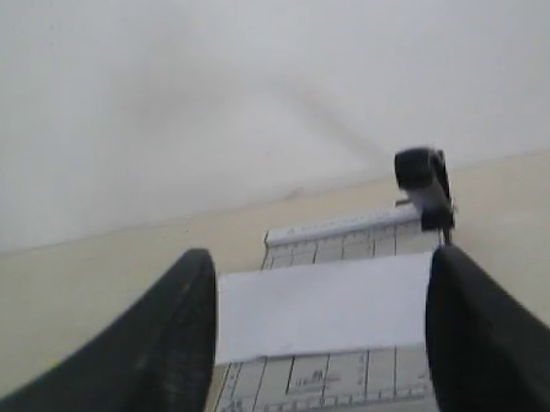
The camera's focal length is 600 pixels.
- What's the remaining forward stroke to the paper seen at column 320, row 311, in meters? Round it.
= 0.32
